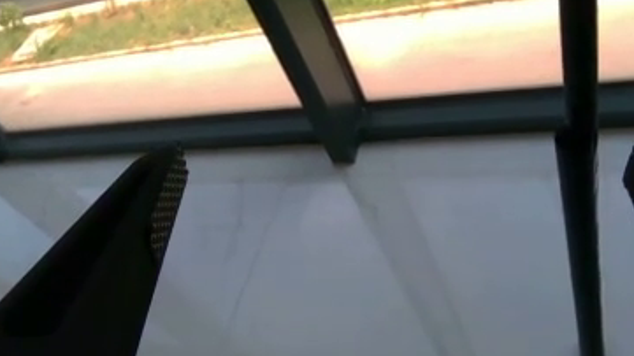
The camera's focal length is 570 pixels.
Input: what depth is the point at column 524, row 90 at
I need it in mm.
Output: 501 millimeters
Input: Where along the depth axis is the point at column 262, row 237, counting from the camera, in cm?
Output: 52.5 centimeters
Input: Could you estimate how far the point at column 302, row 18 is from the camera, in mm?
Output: 495 millimeters
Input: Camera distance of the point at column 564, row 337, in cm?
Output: 36.9 centimeters
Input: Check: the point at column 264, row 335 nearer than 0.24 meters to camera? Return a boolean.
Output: false
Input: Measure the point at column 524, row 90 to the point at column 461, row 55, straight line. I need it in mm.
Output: 65 millimeters
